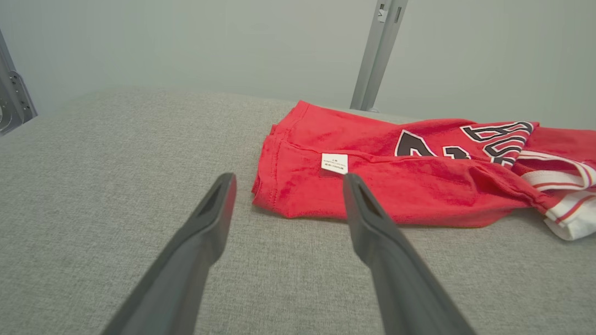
- camera-to-point at (5, 186) minus camera-to-point at (105, 300)?
1. 5.2 inches
2. 8.0 inches
3. 2.2 inches
4. 3.4 inches
- 3.
- If I'm looking through this camera, how far away is the point at (306, 27)?
1. 26.0 inches
2. 14.1 inches
3. 7.7 inches
4. 4.2 inches
- 1.
- What's the depth to the point at (14, 146)?
1. 10.2 inches
2. 21.4 inches
3. 4.8 inches
- 1.
- Length of the straight line joining the point at (14, 146) and the point at (5, 186)?
1. 3.1 inches
2. 1.5 inches
- 1.
